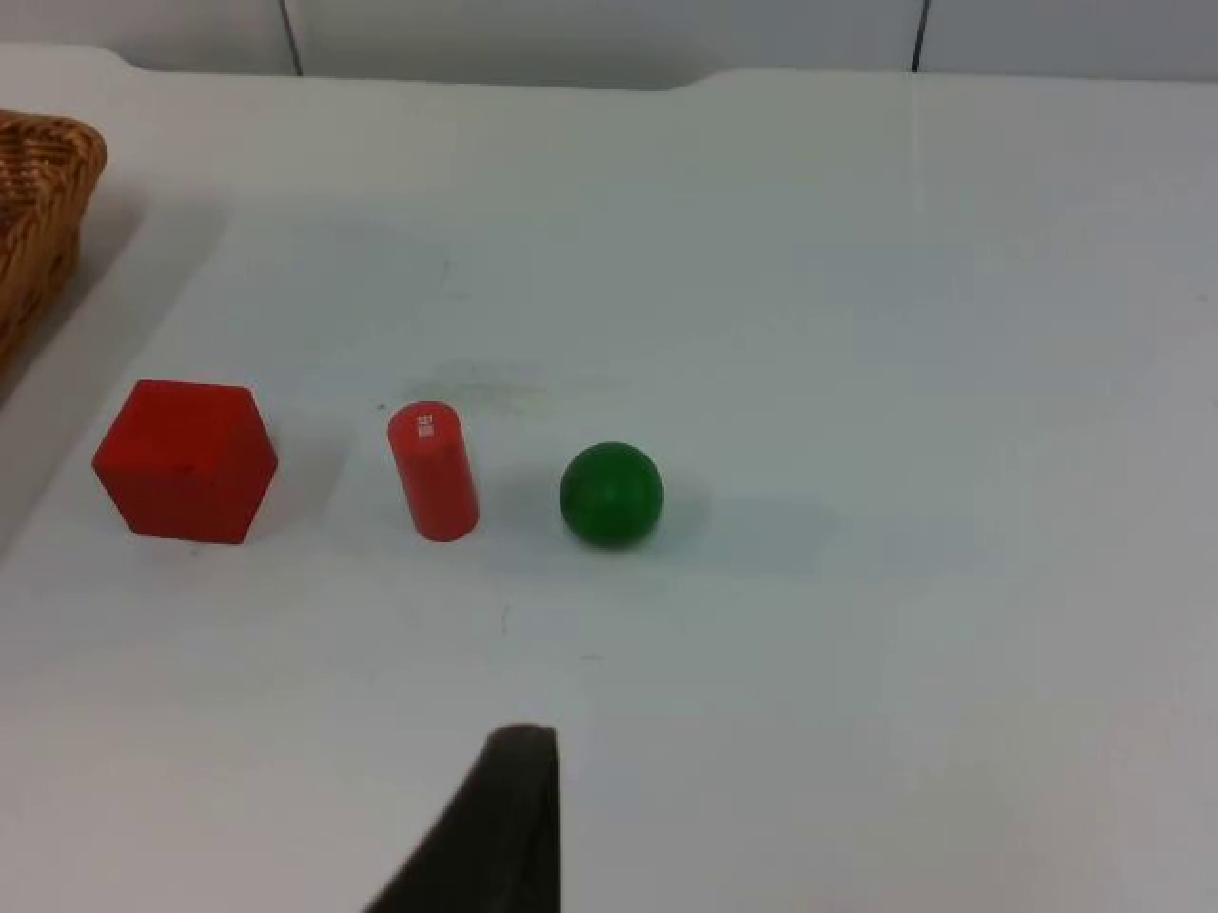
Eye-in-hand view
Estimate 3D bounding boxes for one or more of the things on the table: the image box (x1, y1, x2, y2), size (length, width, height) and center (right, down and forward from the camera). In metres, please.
1. red cylinder: [388, 401, 480, 542]; [0.028, 0.023, 0.060]; [-0.070, 0.009, 0.475] m
2. red cube: [93, 380, 278, 544]; [0.051, 0.047, 0.049]; [-0.174, 0.005, 0.490] m
3. green ball: [560, 441, 664, 548]; [0.040, 0.033, 0.037]; [0.002, 0.021, 0.476] m

